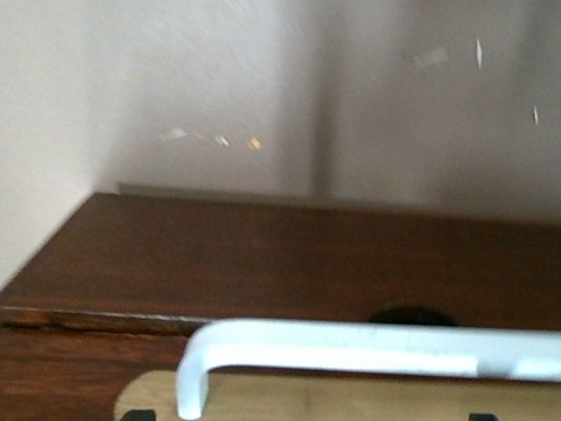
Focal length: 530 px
distance camera point (228,33) Answer: about 26.9cm
What distance is point (52,242) from the camera at? Answer: about 26.4cm
Please identify which of point (381,189) and point (523,19) is nearest the camera. Answer: point (523,19)
Camera-to-point (163,168) range? Answer: about 30.6cm
How far is point (459,227) from where the picture was taken? Answer: about 28.5cm
From point (82,319), how far is point (381,189)? Answer: about 16.7cm
Estimate how far from the lens point (82,319) is. Answer: about 21.4cm
